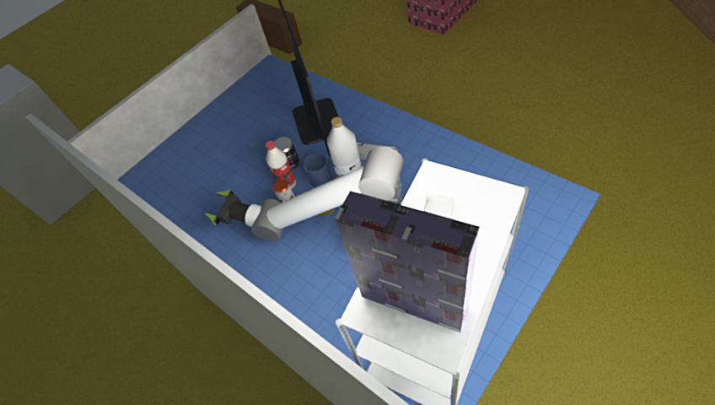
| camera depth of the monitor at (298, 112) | 6.0 feet |
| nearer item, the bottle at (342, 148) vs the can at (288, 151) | the bottle |
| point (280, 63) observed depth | 6.8 feet |
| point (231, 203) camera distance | 4.8 feet |
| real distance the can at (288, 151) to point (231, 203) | 0.9 feet |
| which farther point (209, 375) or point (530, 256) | point (209, 375) |
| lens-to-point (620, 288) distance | 7.0 feet |
